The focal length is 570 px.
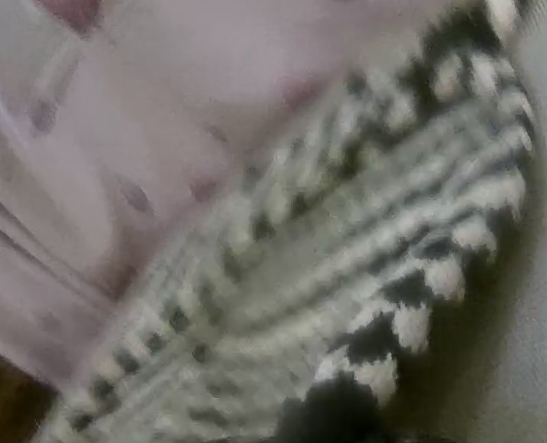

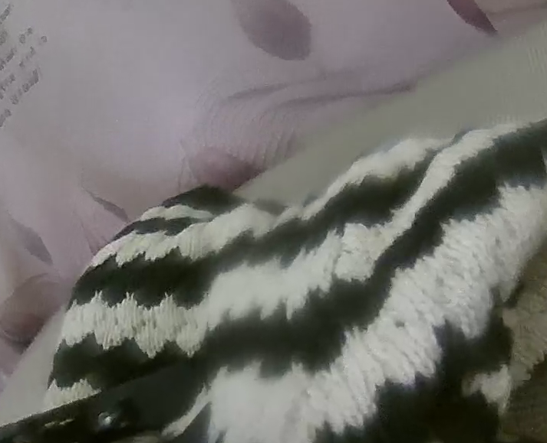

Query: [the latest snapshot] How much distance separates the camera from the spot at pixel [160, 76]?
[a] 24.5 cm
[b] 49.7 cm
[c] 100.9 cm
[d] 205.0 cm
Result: [b]
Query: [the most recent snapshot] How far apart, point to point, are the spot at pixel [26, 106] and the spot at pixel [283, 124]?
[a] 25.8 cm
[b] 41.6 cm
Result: [a]
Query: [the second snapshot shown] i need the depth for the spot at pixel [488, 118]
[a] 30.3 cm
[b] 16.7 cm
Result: [a]
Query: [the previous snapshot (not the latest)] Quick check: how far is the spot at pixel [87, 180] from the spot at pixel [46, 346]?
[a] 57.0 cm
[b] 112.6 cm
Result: [a]
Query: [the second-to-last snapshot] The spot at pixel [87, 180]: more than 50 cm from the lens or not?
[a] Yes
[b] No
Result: [a]
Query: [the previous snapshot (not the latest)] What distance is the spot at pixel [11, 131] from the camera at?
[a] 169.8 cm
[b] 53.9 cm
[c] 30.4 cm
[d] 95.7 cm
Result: [d]
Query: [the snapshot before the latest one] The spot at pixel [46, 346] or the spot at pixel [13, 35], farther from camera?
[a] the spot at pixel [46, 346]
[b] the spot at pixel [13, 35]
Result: [a]
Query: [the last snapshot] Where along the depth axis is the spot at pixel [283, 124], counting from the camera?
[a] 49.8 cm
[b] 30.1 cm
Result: [a]
